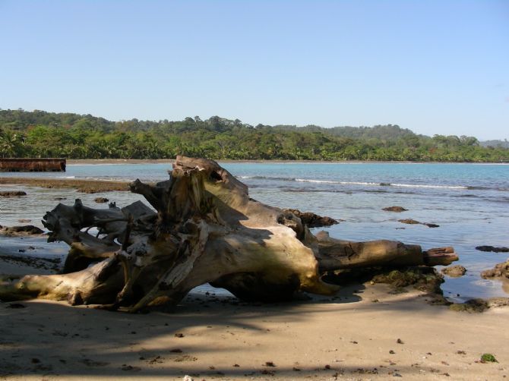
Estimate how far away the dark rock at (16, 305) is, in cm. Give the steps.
Edge pixels: (7, 305), (25, 305)
Real size ≈ 19.0 cm
Apparent size = 25 − 7 = 18 px
Focal length ≈ 560 px
Distance = focal length × real size / apparent size = 560 × 19.0 / 18 = 591.1 cm
